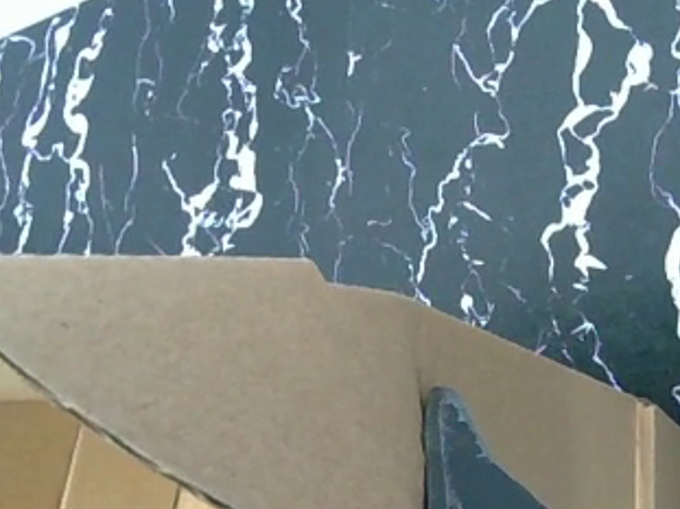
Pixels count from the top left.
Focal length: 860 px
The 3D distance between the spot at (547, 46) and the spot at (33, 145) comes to 36.9 centimeters.
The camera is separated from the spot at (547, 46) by 40.3 centimeters.
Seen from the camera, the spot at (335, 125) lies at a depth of 46.1 centimeters.
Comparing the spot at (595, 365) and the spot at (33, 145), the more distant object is the spot at (33, 145).
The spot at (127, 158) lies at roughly 54.7 centimeters from the camera.
